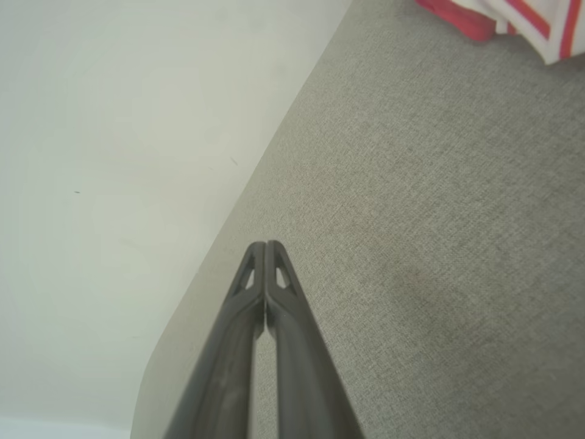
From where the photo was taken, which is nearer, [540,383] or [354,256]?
[540,383]

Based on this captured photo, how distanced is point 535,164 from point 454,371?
0.309 ft

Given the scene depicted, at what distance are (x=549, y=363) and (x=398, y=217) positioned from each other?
0.318 feet

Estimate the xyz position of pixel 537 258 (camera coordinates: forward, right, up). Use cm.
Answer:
(11.8, 9.5, -1.5)

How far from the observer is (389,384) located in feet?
0.474

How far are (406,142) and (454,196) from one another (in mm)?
58

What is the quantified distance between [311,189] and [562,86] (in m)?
0.177

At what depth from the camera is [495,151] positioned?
0.147 m

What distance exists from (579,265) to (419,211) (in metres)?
0.072

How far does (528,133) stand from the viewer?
13.9cm

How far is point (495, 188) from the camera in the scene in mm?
141

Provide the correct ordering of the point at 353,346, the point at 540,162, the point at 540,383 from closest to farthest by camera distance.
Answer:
the point at 540,383
the point at 540,162
the point at 353,346

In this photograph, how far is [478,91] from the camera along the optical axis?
169 mm

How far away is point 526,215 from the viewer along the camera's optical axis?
12.7cm

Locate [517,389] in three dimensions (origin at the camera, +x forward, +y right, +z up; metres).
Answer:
(0.106, 0.083, -0.062)

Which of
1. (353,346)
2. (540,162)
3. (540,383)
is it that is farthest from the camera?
(353,346)

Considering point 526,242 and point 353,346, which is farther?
point 353,346

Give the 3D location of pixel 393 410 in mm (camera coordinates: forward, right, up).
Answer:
(138, 48, -91)

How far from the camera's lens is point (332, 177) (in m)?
0.258

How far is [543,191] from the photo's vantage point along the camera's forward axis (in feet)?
0.410

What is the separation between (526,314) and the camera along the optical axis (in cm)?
11.3

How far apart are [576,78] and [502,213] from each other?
63 mm

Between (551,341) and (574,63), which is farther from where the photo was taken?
(574,63)
